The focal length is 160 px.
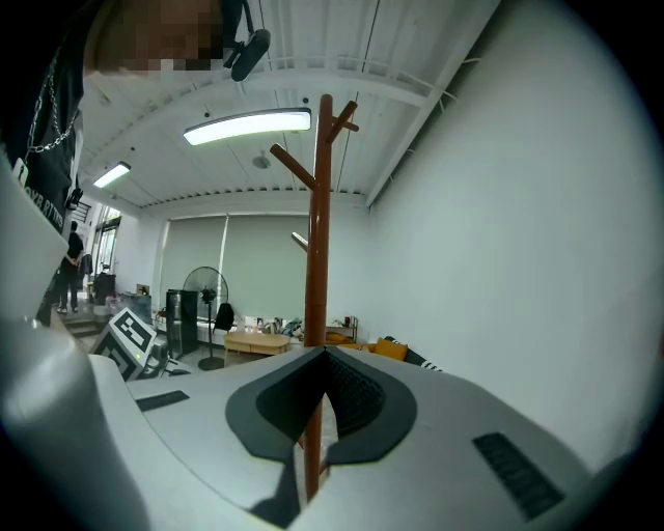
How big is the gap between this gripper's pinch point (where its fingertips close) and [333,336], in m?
2.151

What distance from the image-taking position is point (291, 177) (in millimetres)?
2158

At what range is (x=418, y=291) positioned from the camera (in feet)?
4.267

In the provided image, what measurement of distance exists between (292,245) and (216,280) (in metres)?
1.305

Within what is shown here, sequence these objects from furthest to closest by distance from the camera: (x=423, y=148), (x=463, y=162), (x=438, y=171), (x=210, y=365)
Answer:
(x=210, y=365), (x=423, y=148), (x=438, y=171), (x=463, y=162)

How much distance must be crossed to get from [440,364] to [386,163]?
2.117 m

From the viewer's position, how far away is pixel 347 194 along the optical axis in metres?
2.558

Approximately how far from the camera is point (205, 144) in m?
1.286

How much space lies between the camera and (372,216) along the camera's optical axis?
8.362ft

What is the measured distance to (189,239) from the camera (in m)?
2.508

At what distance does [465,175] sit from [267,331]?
9.543 feet

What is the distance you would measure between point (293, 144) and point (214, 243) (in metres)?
2.246

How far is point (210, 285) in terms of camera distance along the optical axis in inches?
74.70

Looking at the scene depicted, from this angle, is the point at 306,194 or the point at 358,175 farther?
the point at 306,194

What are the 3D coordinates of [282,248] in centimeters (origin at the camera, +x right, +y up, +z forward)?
(-83.0, 33.8, 260.1)

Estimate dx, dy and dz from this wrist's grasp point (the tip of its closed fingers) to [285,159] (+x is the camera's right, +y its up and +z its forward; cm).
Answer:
(-6.2, 21.8, 9.9)

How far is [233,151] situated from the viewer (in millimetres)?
1511

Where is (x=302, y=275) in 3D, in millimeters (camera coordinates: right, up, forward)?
(-477, -119, 2562)

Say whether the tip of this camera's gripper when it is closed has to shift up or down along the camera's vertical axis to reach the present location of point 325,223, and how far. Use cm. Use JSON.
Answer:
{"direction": "up", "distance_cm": 12.1}

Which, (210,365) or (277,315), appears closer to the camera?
(210,365)

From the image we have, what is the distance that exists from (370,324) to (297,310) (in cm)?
119.2

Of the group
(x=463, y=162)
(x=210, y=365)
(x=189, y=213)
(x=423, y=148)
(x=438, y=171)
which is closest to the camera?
(x=463, y=162)

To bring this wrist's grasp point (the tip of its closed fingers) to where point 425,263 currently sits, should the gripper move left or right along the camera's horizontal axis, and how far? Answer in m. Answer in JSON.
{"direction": "right", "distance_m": 0.824}

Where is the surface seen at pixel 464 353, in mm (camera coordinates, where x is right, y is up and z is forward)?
(821, -525, 725)

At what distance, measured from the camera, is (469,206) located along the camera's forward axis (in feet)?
2.548

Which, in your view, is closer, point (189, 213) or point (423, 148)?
point (423, 148)

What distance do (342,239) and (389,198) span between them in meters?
0.944
